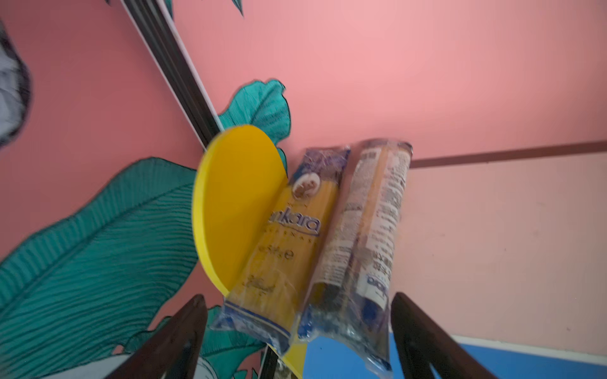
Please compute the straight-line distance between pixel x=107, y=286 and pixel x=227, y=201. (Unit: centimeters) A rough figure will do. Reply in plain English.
The Euclidean distance from pixel x=107, y=286 to pixel x=227, y=201 measures 19cm.
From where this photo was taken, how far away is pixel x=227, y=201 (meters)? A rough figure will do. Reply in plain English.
In this image, the depth of pixel x=227, y=201 is roughly 0.22m.
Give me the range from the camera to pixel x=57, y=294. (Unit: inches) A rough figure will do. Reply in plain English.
Pixel x=57, y=294 has a depth from the camera of 9in.
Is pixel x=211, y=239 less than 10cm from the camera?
no
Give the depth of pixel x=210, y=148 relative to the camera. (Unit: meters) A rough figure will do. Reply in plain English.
The depth of pixel x=210, y=148 is 0.21m.
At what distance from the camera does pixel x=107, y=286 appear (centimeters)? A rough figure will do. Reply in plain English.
Pixel x=107, y=286 is at a depth of 26cm.
